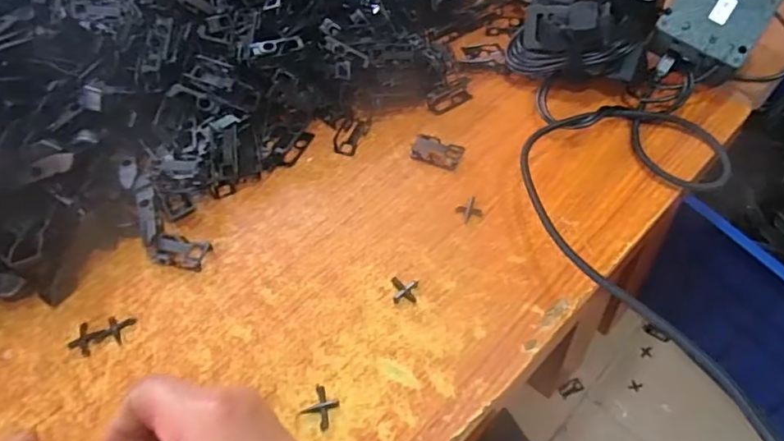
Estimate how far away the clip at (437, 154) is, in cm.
42.4
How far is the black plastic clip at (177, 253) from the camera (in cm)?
37.5
